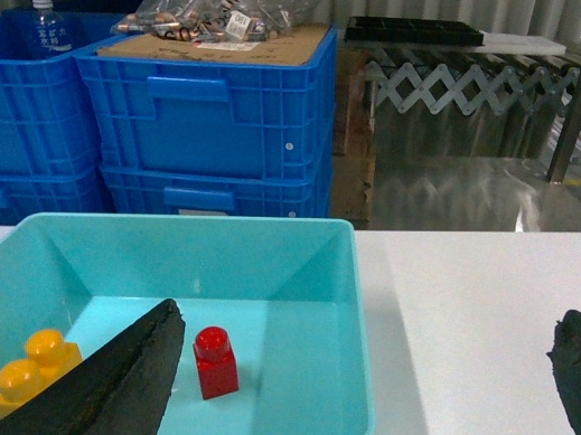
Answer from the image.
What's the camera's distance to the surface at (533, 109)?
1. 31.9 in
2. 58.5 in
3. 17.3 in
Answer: 2
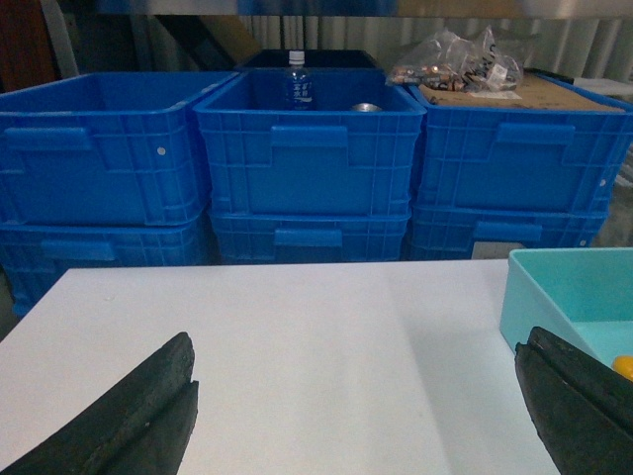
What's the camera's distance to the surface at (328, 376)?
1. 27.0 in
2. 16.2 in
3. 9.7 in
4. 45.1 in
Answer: 2
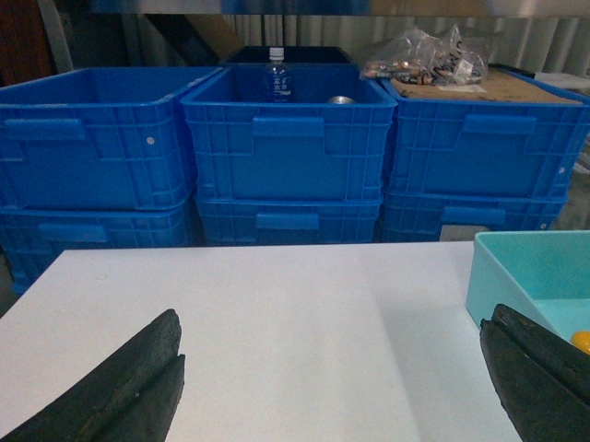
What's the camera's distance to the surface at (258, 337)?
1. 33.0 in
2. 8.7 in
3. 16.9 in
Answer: 3
